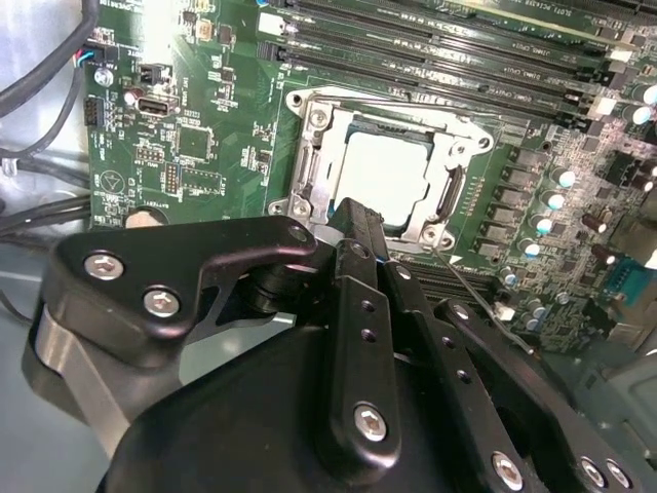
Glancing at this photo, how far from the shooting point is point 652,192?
21.5 cm

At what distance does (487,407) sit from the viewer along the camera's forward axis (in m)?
0.080

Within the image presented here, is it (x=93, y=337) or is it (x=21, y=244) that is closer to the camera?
(x=93, y=337)

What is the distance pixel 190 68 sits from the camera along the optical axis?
186 mm

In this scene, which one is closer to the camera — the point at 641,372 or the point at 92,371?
the point at 92,371

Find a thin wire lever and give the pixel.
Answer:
[492, 313]

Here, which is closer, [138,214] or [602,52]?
[602,52]

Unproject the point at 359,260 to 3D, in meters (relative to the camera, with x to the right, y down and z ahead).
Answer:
(0.010, 0.005, 0.121)

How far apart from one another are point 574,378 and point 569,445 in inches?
7.35

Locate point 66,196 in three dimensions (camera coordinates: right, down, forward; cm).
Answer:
(-14.9, -2.7, 23.0)

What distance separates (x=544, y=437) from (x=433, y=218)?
14.2 cm

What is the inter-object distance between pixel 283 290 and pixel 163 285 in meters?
0.042

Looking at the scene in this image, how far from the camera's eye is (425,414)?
8.1 cm

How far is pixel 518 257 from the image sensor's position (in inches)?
9.21

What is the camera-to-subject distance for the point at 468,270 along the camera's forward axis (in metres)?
0.237

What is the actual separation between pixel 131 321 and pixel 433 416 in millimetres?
59

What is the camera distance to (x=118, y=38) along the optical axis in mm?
181

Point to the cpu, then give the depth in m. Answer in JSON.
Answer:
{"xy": [385, 175], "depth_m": 0.202}

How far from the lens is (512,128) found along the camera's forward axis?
0.201m
